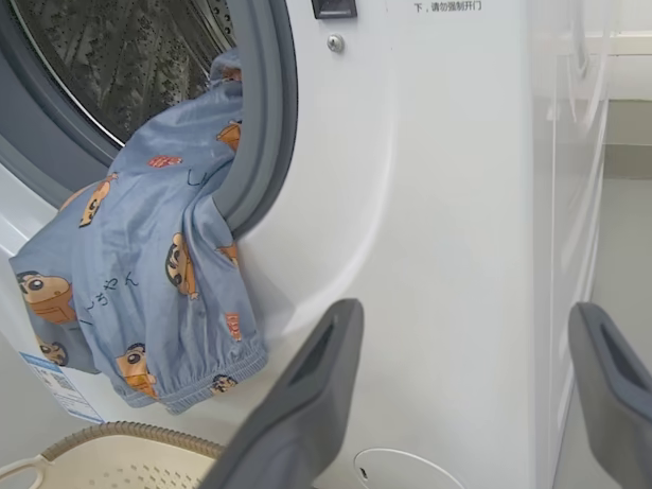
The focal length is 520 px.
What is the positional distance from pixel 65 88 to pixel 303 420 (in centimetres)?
49.4

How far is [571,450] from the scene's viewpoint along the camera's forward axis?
0.476 m

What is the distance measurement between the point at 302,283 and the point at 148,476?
0.276 metres

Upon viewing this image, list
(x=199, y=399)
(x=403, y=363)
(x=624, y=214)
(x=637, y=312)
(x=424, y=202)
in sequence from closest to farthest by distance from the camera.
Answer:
(x=424, y=202) < (x=403, y=363) < (x=199, y=399) < (x=637, y=312) < (x=624, y=214)

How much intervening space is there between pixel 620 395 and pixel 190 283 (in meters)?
0.331

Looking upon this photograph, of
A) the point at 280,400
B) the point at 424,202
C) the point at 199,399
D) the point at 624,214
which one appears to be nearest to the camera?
the point at 280,400

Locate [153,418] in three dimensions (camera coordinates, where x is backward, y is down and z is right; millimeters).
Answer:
(-574, 175, -169)

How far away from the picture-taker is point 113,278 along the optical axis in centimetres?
38.1

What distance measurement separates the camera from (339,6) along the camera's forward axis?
0.780ft

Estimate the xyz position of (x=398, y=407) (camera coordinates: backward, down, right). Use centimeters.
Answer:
(-36.6, 11.6, 5.1)

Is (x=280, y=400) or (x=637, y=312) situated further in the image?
(x=637, y=312)

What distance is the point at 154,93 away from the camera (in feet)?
2.061

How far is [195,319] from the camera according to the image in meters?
0.372

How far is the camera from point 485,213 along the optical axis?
0.786ft

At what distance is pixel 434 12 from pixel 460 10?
0.44 inches

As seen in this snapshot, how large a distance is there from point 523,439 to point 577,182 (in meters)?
0.183

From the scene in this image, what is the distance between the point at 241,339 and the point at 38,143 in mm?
238

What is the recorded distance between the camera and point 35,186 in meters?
0.458

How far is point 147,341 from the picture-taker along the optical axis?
0.372 m

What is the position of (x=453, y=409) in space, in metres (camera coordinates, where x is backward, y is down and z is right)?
(-0.339, 0.112, 0.084)

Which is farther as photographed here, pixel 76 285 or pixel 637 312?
pixel 637 312

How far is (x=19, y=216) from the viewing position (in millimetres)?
495

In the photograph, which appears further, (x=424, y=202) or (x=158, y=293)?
(x=158, y=293)
